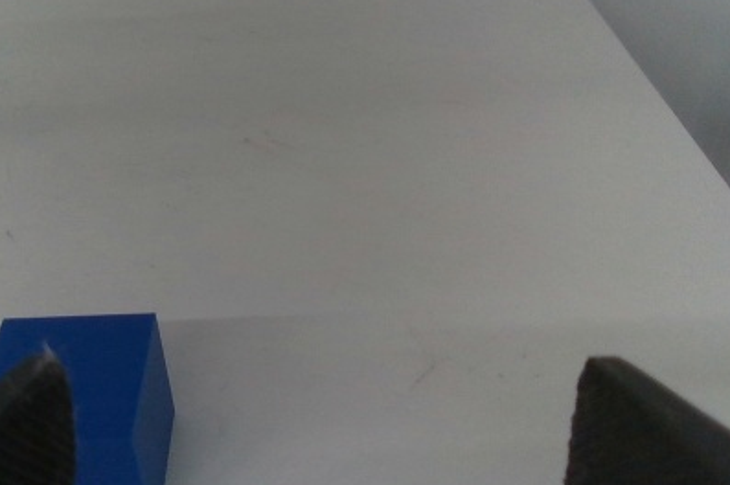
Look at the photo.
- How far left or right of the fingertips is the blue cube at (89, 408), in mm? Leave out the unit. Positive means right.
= -64
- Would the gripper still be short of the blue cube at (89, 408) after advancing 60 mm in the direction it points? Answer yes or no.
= Yes
